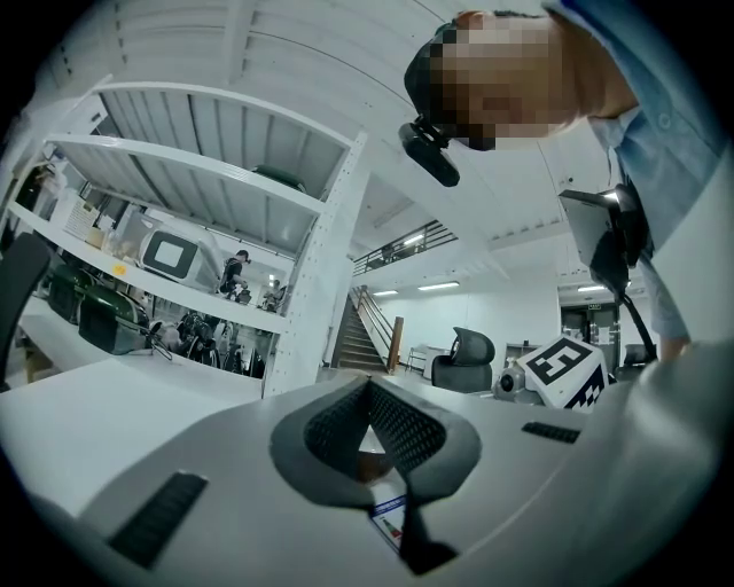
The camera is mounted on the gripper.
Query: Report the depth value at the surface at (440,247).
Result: 9.9 ft
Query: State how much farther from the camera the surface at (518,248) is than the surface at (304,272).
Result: 5.4 ft
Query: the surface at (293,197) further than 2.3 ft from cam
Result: No
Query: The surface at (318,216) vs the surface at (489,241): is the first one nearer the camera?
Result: Yes
